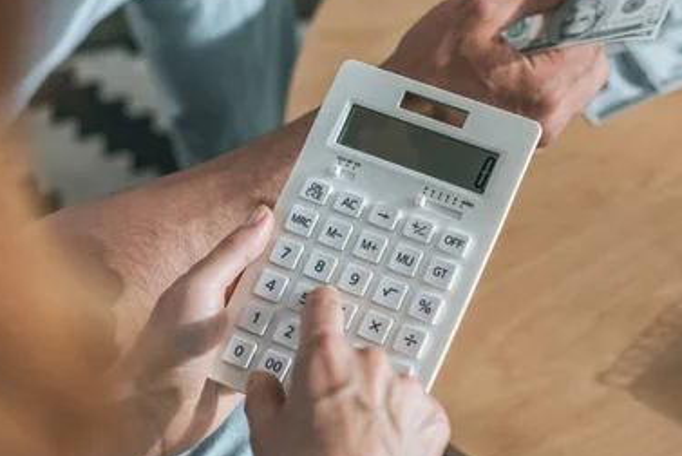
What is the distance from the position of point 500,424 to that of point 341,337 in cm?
19

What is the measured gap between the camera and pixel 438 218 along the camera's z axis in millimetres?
634

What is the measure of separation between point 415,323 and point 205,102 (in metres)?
0.60

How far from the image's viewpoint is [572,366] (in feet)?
2.35

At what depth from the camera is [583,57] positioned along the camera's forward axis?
72 cm

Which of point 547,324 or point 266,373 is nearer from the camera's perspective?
point 266,373

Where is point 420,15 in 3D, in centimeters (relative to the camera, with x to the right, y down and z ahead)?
(7, -18, 86)

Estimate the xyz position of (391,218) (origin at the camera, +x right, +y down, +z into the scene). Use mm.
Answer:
(31, -6, 640)

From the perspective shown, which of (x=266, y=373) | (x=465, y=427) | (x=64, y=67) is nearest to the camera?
(x=266, y=373)

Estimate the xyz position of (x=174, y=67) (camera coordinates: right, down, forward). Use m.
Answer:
(-0.18, -0.17, 1.12)

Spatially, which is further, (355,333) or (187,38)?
(187,38)

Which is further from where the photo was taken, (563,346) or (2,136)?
(563,346)

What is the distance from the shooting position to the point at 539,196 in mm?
777

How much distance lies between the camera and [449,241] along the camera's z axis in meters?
0.63

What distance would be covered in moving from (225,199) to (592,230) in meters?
0.27

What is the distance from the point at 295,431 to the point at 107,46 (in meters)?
1.10

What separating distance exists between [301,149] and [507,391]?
22 cm

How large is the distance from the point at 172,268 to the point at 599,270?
0.99 feet

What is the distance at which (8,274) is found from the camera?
398 mm

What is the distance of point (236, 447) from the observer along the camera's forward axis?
0.81 m

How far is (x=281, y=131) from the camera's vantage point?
2.45 ft

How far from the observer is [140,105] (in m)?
1.49

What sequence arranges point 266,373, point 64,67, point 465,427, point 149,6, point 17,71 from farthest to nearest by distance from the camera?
1. point 64,67
2. point 149,6
3. point 465,427
4. point 266,373
5. point 17,71
